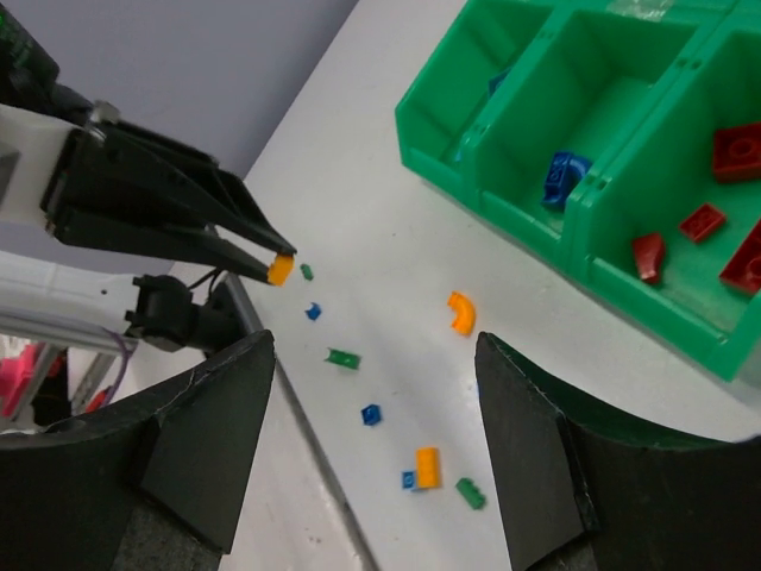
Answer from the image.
Exercise: find the lateral displacement from the fingertips to the orange curved lego @ (464, 321). Report lengths in mm. right by 71 mm
Compute the depth of the orange curved lego @ (464, 321) in camera coordinates. Report lengths in mm. 425 mm
